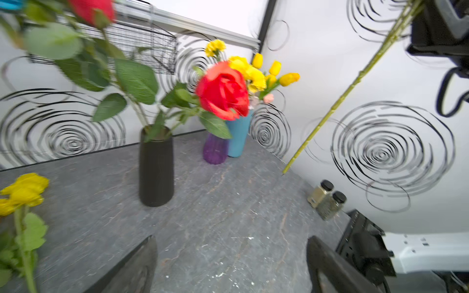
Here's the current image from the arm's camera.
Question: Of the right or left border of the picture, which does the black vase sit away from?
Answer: right

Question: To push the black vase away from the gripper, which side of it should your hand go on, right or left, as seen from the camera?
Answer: right

